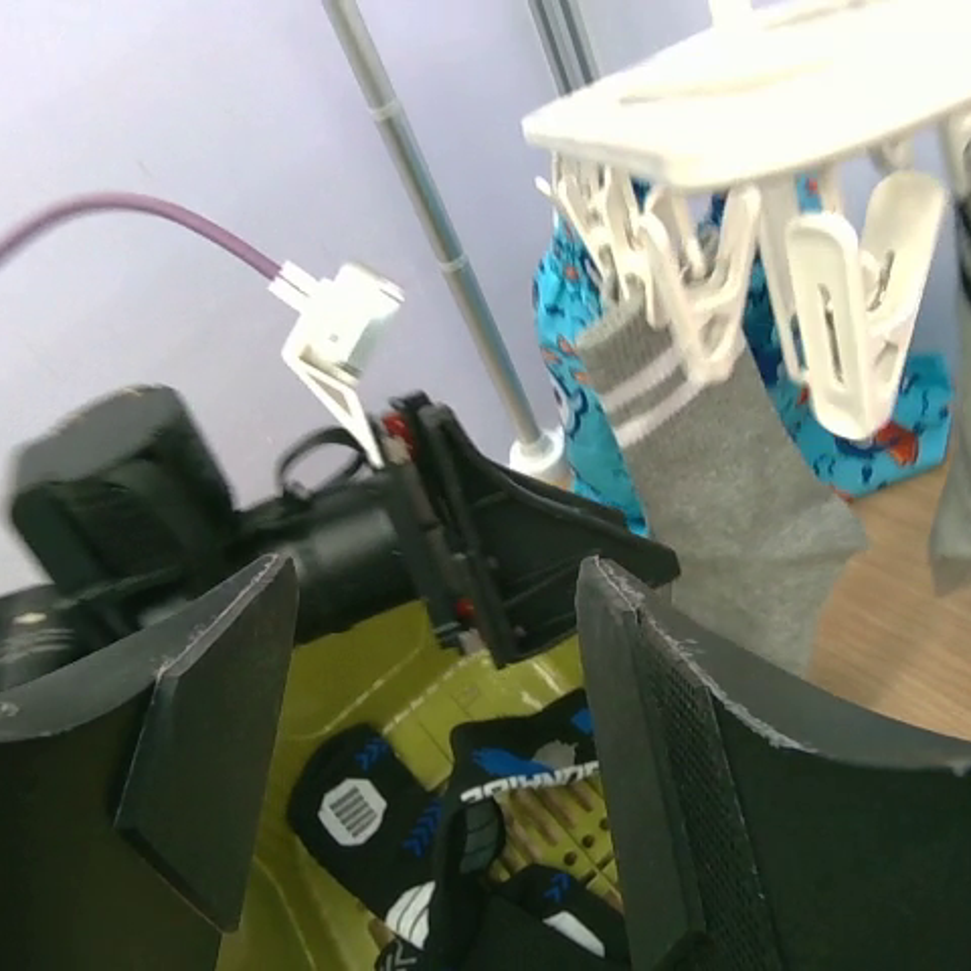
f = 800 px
Give the horizontal offset in the image from the fingertips to the grey sock seen at column 761, row 537.
(A) 141 mm right
(B) 141 mm left
A
How far away along the pointing direction is the grey sock seen at column 761, row 537 from the gripper fingertips?
(A) 275 mm
(B) 126 mm
B
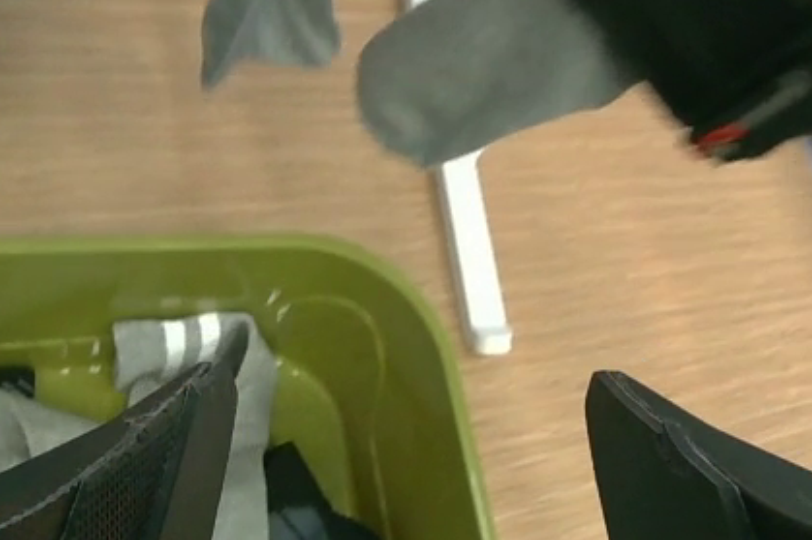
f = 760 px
Give the horizontal offset in the image from the fingertips to the grey sock seen at column 495, row 57.
(A) 34 mm right
(B) 34 mm left
A
How far away along the pointing direction is the grey sock seen at column 495, row 57 from the gripper fingertips?
(A) 202 mm
(B) 571 mm
(C) 404 mm
(D) 286 mm
A
